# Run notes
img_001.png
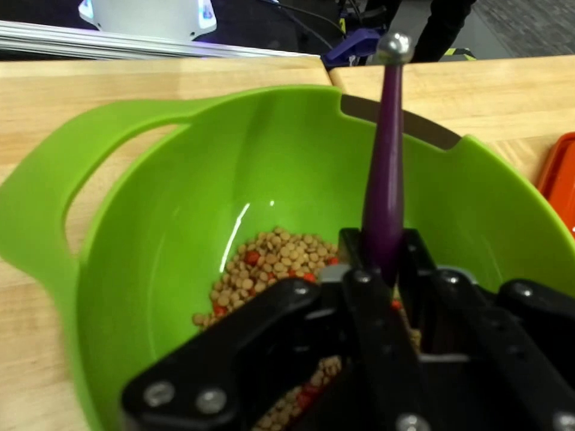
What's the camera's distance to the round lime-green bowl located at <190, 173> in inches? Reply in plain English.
As far as I can tell, the round lime-green bowl located at <190, 173> is 7.8 in from the camera.
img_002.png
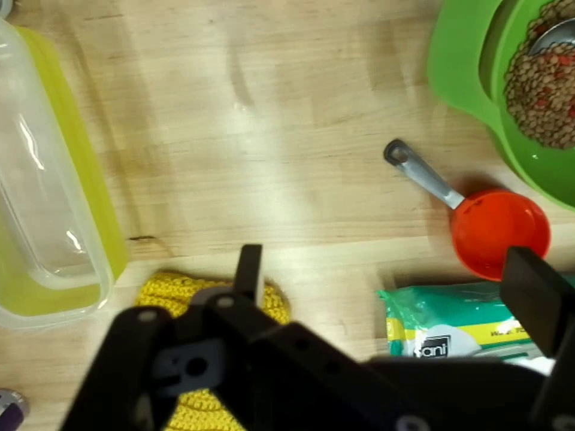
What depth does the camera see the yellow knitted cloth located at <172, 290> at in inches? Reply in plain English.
In camera coordinates, the yellow knitted cloth located at <172, 290> has a depth of 16.2 in.
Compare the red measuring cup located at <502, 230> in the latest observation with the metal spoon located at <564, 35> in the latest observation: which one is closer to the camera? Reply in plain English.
The nearer to the camera, of the red measuring cup located at <502, 230> in the latest observation and the metal spoon located at <564, 35> in the latest observation, is the metal spoon.
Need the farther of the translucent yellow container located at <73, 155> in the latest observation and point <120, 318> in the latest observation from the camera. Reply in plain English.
In terms of distance to the camera, between the translucent yellow container located at <73, 155> in the latest observation and point <120, 318> in the latest observation the larger belongs to the translucent yellow container located at <73, 155> in the latest observation.
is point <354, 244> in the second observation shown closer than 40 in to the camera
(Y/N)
Y
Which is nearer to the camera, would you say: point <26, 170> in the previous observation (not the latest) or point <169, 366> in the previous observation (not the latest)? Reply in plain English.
Of point <26, 170> in the previous observation (not the latest) and point <169, 366> in the previous observation (not the latest), nearest the camera position is point <169, 366> in the previous observation (not the latest).
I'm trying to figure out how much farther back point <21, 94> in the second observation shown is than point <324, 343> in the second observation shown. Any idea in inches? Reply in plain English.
Taking point <324, 343> in the second observation shown as the reference, point <21, 94> in the second observation shown is farther away by 11.2 in.
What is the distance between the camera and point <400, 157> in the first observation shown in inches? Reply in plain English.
The camera is separated from point <400, 157> in the first observation shown by 5.9 in.
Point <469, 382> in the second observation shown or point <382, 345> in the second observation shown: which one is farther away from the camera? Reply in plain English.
Checking point <469, 382> in the second observation shown against point <382, 345> in the second observation shown, the farther from the camera turns out to be point <382, 345> in the second observation shown.
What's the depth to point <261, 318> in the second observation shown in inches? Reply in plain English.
As far as I can tell, point <261, 318> in the second observation shown is 4.2 in from the camera.
